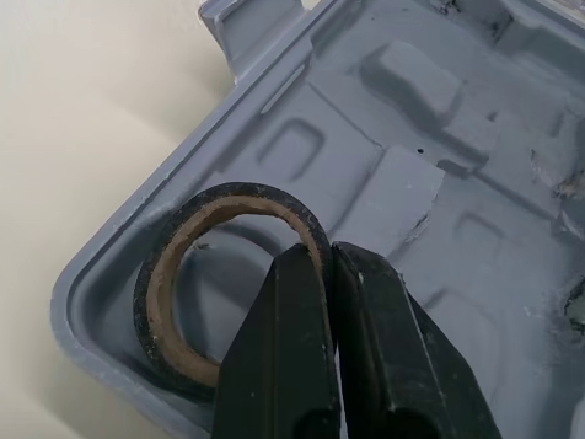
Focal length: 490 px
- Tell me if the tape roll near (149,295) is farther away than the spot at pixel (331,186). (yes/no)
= No.
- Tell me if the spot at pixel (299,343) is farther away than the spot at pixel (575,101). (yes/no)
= No.
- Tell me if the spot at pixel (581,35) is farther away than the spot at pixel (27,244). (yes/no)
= Yes.
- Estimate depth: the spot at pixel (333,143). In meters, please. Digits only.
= 0.146
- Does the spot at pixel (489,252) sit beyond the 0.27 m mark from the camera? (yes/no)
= No.
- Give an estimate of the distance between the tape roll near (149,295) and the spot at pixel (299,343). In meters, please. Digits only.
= 0.043
